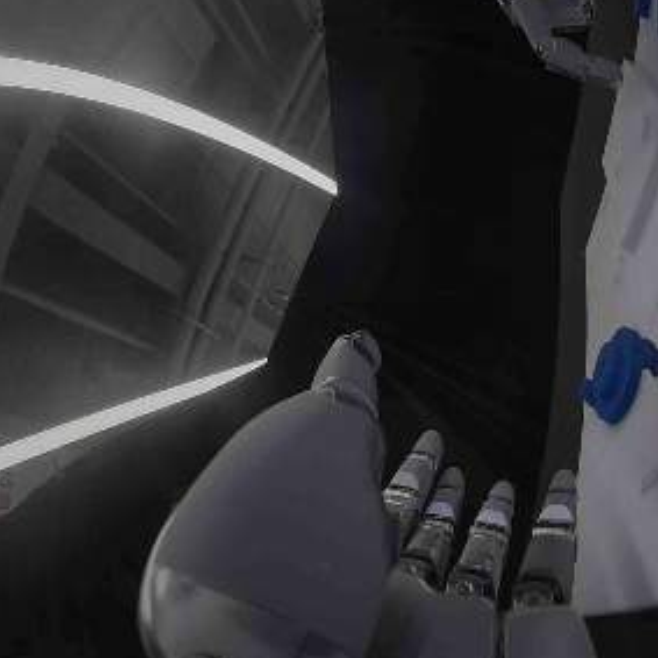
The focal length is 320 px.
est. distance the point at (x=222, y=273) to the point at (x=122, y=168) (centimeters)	104
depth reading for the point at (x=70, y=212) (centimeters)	166
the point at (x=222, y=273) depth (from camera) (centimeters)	252
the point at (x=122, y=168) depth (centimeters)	200
